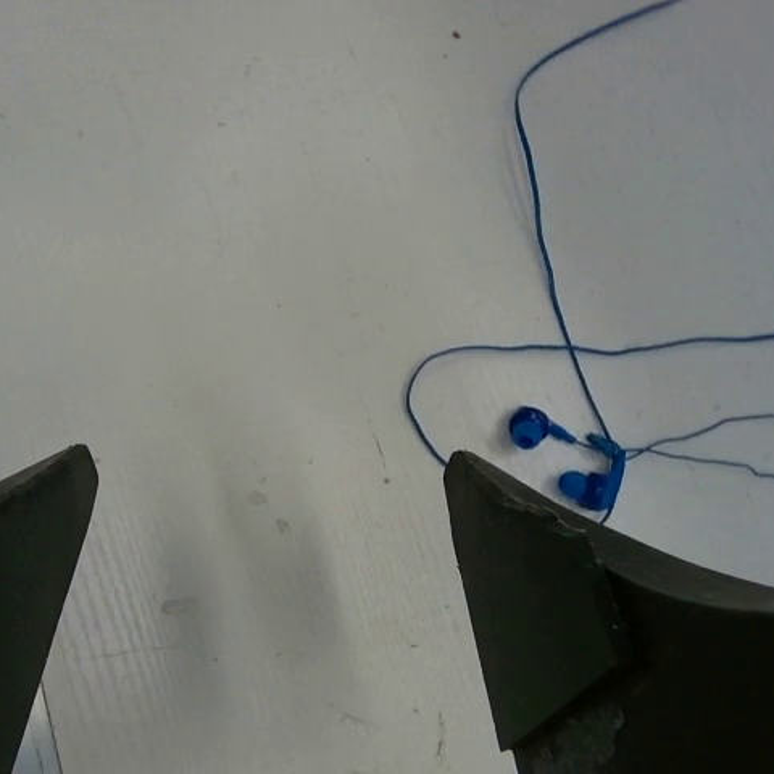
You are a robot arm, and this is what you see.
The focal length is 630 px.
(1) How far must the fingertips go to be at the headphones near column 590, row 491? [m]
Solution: Approx. 0.172 m.
